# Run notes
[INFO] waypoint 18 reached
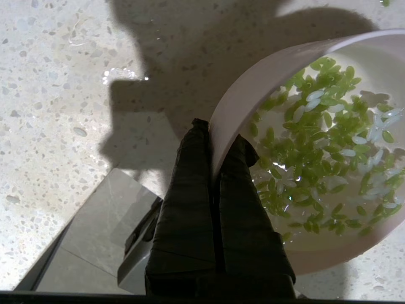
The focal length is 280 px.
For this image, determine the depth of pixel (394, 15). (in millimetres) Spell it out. one hundred sixty-one millimetres
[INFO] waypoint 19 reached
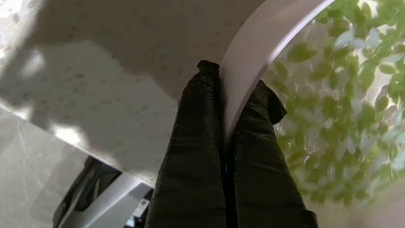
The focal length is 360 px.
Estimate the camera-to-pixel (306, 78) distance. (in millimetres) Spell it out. one hundred fifty-five millimetres
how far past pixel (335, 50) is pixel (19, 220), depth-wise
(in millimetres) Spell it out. one thousand one hundred twenty millimetres
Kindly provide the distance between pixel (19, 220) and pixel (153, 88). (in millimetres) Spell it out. one thousand three hundred twenty-eight millimetres
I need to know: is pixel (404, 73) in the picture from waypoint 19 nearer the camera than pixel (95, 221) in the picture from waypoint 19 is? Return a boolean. true
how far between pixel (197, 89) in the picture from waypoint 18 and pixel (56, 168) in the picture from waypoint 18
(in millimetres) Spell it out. one hundred two millimetres
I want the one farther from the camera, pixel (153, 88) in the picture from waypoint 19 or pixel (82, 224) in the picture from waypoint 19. pixel (82, 224) in the picture from waypoint 19
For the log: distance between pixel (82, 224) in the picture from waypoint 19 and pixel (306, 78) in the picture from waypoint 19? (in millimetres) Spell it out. nine hundred ninety-four millimetres
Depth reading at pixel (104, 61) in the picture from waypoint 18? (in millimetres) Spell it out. one hundred forty-eight millimetres
